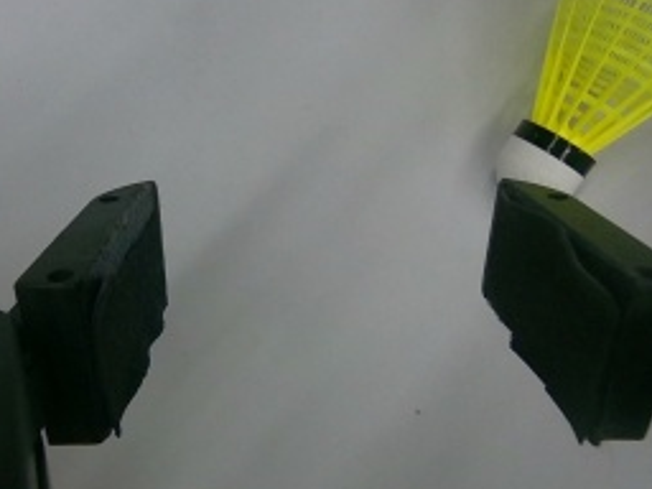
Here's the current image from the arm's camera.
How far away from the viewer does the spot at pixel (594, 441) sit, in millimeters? 83
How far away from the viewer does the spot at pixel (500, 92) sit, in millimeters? 204
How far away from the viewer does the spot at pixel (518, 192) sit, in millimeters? 103
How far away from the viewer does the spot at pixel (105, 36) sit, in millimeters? 183
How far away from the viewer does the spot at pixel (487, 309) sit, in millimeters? 197
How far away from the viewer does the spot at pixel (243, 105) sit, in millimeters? 189
